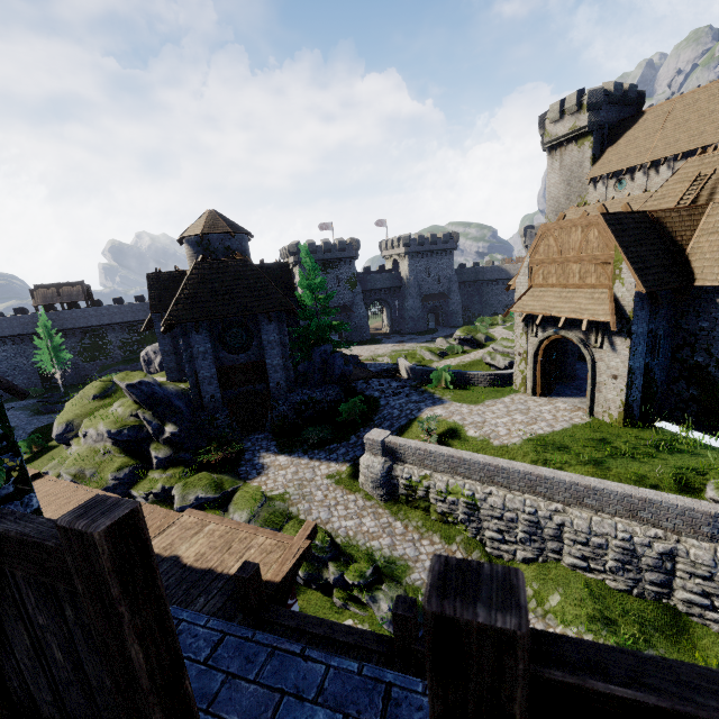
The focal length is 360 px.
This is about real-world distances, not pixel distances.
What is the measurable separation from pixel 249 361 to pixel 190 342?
134 inches

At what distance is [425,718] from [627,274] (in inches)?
676

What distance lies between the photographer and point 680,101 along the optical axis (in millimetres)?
32938

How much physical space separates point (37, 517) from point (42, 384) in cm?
6752

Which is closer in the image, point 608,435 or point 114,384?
point 608,435

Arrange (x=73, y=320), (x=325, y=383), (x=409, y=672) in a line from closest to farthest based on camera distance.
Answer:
(x=409, y=672), (x=325, y=383), (x=73, y=320)

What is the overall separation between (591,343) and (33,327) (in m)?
64.9

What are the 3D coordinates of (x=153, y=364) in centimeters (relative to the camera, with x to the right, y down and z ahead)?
(-2175, 53, 3794)

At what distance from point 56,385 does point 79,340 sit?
7.34 meters

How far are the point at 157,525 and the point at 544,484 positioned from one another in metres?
12.8

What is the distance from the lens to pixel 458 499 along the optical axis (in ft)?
48.8

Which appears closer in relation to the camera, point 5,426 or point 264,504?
point 5,426

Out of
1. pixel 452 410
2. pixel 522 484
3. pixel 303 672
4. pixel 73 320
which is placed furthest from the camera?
pixel 73 320

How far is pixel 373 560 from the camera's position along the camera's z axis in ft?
46.1

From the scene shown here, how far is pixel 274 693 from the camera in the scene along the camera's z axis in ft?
6.63

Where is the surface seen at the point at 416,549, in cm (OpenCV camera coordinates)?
(231, 775, 1463)

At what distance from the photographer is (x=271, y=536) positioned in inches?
350

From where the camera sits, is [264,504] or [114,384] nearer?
[264,504]

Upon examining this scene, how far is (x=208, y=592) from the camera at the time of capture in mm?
7492

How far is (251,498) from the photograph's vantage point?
16656mm

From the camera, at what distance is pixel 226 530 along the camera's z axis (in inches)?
366

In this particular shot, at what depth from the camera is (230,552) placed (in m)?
8.55

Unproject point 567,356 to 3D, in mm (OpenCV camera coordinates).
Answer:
(12309, -166, 21234)
